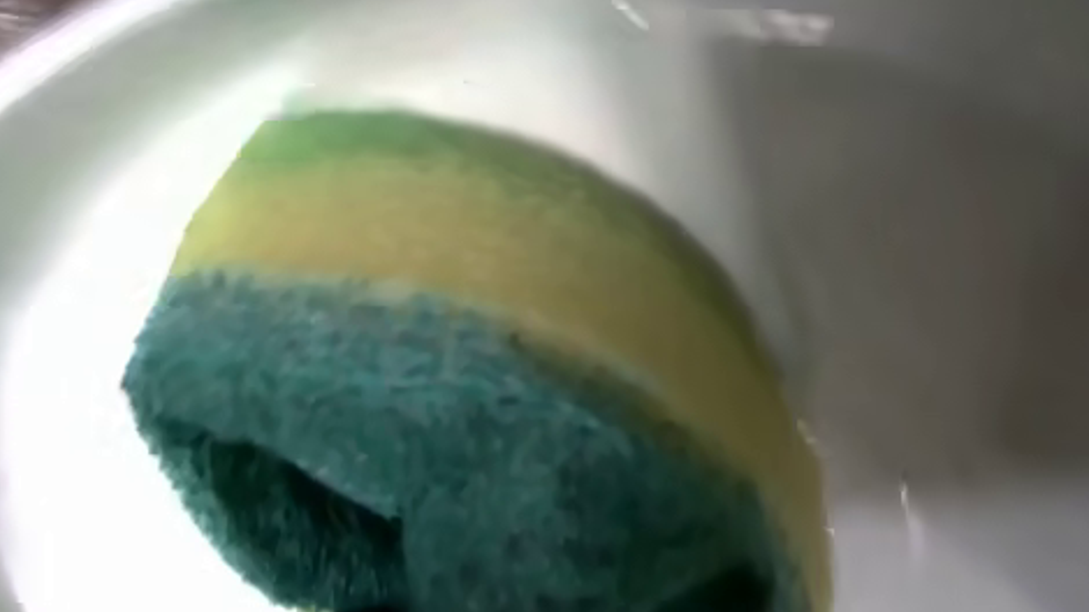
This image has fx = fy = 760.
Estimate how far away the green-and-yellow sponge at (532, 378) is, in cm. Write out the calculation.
Physical size ≈ 4.5 cm
Opposite edges: (403, 610), (635, 195)
Size in the image = sqrt((635 - 403)^2 + (610 - 195)^2) = 475 px
Distance = focal length * physical size / size in the image = 760 * 4.5 / 475 = 7.2 cm
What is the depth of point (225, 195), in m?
0.076
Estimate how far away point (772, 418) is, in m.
0.081
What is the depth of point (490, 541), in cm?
6.8
